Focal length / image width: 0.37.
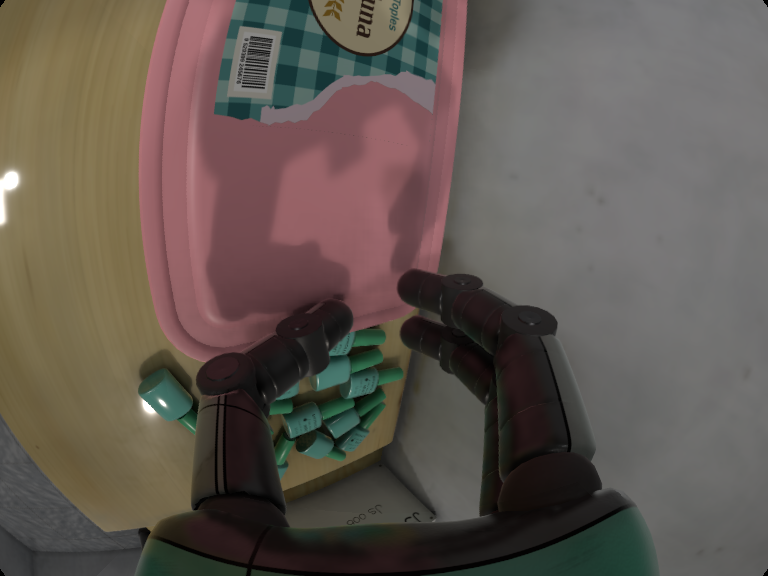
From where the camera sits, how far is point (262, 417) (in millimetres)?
68

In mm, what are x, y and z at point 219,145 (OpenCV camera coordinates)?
(-56, -49, 78)

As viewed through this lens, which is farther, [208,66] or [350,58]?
[350,58]

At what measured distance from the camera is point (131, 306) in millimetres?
135

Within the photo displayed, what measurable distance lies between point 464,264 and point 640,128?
20.2cm

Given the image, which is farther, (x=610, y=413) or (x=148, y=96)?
(x=610, y=413)

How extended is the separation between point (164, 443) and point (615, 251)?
39.1 centimetres

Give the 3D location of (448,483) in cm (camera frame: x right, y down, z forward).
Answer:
(8.8, 26.7, 32.2)

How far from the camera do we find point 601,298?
170 millimetres

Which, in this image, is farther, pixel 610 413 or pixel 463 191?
pixel 463 191

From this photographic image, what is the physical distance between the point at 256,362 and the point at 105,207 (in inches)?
5.63

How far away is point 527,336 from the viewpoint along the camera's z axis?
6.8 centimetres

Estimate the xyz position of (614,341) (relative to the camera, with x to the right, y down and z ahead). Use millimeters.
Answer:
(172, 40, 163)

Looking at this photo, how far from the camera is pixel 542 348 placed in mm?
61

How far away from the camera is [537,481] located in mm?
33

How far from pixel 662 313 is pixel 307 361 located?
0.222 meters

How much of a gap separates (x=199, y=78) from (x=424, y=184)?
0.377 ft

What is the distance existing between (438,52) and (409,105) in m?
0.040

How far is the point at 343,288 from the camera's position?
0.134 meters

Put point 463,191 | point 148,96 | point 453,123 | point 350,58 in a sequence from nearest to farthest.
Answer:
point 148,96 → point 350,58 → point 453,123 → point 463,191

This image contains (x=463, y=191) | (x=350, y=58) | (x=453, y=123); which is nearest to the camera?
(x=350, y=58)

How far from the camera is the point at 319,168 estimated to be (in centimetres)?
10.5

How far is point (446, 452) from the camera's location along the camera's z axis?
0.320 metres
